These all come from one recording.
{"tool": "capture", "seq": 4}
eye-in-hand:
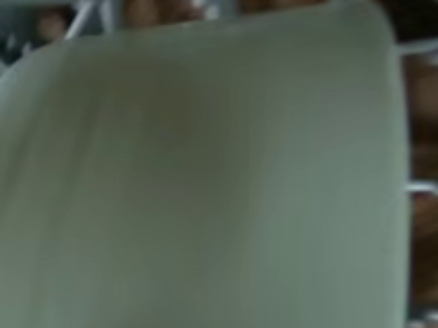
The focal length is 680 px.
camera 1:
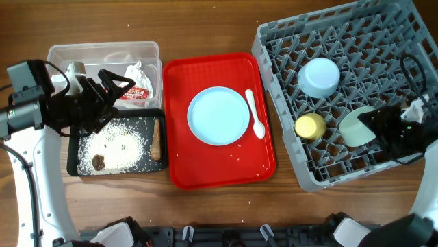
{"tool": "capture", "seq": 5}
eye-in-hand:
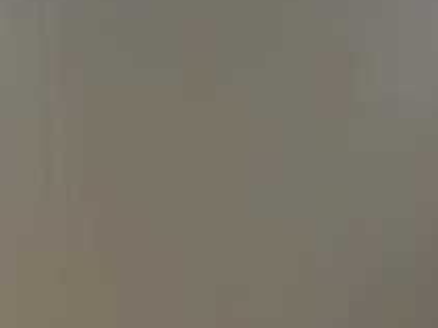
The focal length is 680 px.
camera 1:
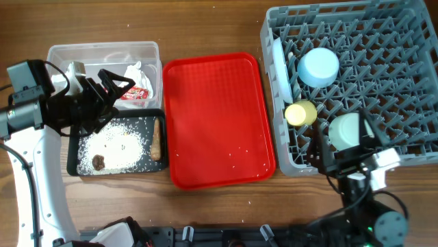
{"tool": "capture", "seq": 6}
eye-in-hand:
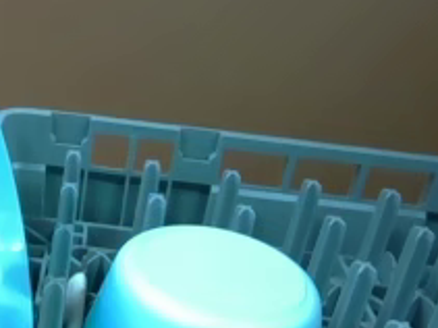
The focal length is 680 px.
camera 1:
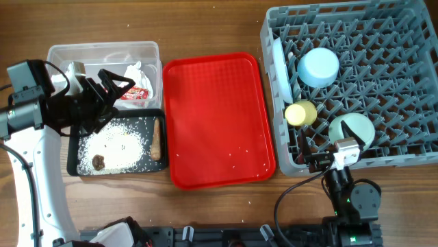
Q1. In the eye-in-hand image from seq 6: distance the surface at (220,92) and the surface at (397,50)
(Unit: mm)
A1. 139 mm

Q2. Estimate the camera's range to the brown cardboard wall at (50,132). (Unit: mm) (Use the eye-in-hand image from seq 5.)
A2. 627 mm

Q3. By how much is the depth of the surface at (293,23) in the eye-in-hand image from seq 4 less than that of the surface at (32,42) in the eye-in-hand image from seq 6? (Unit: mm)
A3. 478 mm

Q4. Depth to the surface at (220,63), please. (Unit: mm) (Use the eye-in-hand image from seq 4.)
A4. 82 mm

